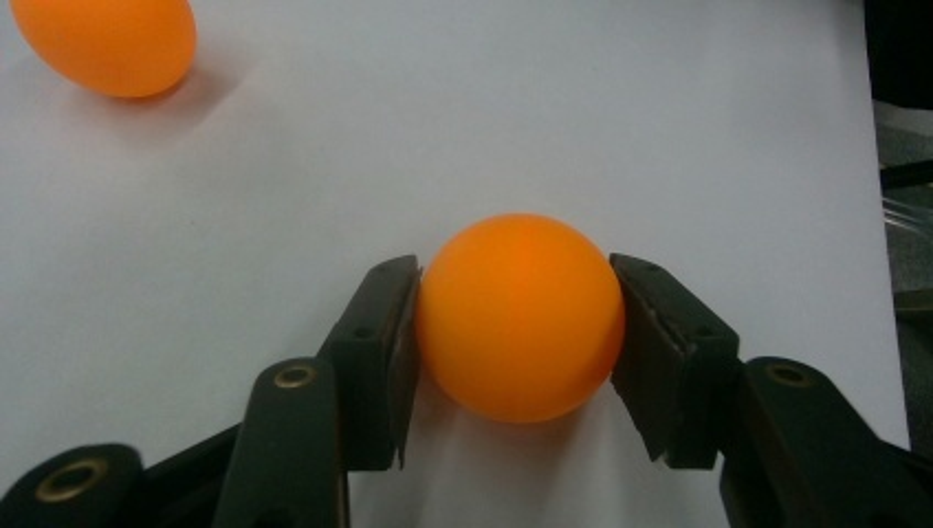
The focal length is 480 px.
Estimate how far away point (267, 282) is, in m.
0.116
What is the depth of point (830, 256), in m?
0.145
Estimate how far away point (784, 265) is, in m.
0.140
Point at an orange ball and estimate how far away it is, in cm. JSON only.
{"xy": [520, 311], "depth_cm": 6.9}
